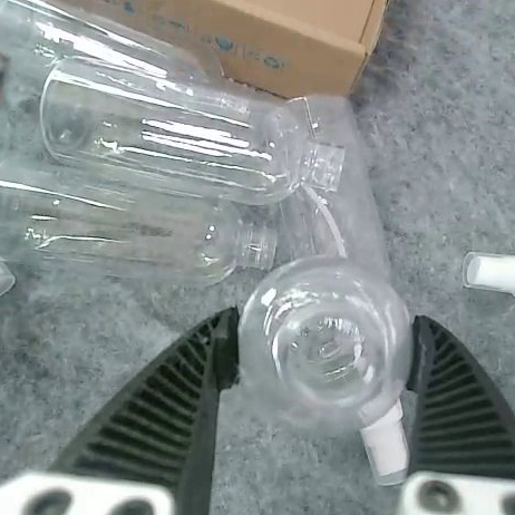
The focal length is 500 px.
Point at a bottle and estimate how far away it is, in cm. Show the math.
Pixel: (48, 213)
Edges: (122, 277), (133, 188)
Apparent size = √((133 − 122)² + (277 − 188)²) = 90 px
Actual size ≈ 4.2 cm
Depth = focal length × actual size ÷ apparent size = 500 × 4.2 ÷ 90 = 23.3 cm
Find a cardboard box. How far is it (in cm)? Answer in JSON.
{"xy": [291, 38], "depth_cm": 21.5}
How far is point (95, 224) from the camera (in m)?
0.23
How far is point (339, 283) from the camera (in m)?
0.13
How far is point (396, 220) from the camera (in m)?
0.25
